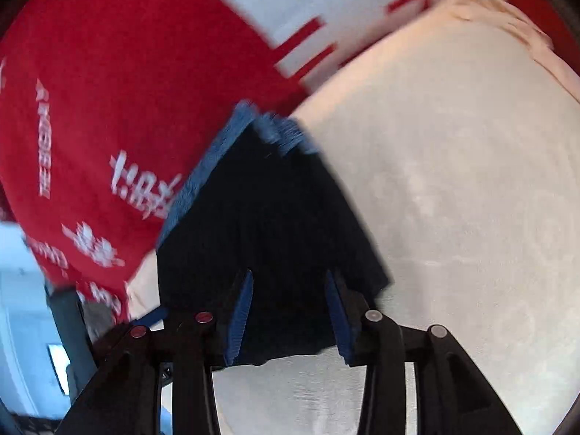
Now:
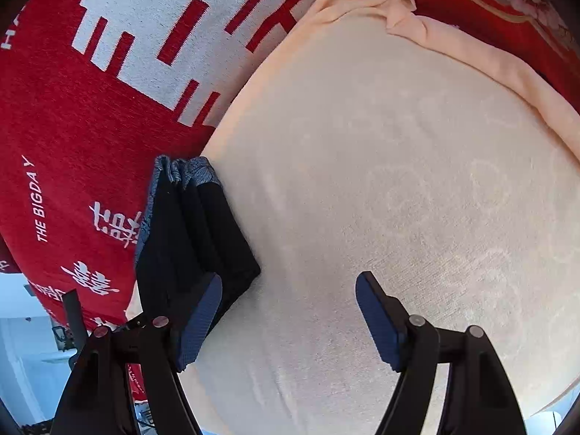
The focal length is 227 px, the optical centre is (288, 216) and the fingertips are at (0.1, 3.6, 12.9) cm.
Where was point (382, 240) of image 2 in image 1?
[541, 273]
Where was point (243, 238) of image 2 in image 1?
[364, 235]
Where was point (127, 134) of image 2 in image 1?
[197, 64]
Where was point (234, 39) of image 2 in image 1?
out of view
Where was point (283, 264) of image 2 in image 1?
[421, 283]
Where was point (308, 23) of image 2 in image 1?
[445, 11]
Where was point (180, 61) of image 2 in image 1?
out of view
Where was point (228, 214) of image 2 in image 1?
[342, 200]
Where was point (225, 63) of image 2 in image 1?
[359, 13]
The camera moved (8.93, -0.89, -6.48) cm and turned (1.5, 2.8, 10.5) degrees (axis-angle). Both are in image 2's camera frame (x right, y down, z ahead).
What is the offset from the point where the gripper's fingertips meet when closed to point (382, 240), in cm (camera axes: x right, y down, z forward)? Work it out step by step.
In image 1: (541, 273)
Lens distortion: too large to triangulate
Depth ≈ 13.9 cm
Right of the camera ≈ 6.2 cm
Down from the camera ≈ 1.5 cm
From the fingertips = (right, down, depth) − fingertips = (6.2, 1.5, 13.9) − (0.1, 3.6, 12.9) = (6.1, -2.1, 1.0) cm
Would the fingertips close on that exact spot? no
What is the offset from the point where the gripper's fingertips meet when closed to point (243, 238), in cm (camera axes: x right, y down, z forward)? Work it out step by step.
In image 1: (364, 235)
Lens distortion: small
Without the rotation = (364, 235) rotated by (-1.5, -2.8, -10.5) degrees = (355, 228)
Parallax in x = 355 − 243 = 112 px
Pixels from centre = 355 − 288 = 67 px
Depth = (focal length × move right − pixels from centre × move ahead) / parallax = (227 × 8.93 − 67 × (-6.48)) / 112 = (2027.11 − (-434.16)) / 112 = 2461.27 / 112 = 22.0 cm
Right of the camera = (x − centre x) × depth / focal length = (243 − 288) × 22.0 / 227 = -4.4 cm
Down from the camera = (y − centre y) × depth / focal length = (238 − 216) × 22.0 / 227 = 2.1 cm
From the fingertips = (right, down, depth) − fingertips = (-4.4, 2.1, 22.0) − (0.1, 3.6, 12.9) = (-4.5, -1.5, 9.1) cm
Would the fingertips close on that exact spot? no
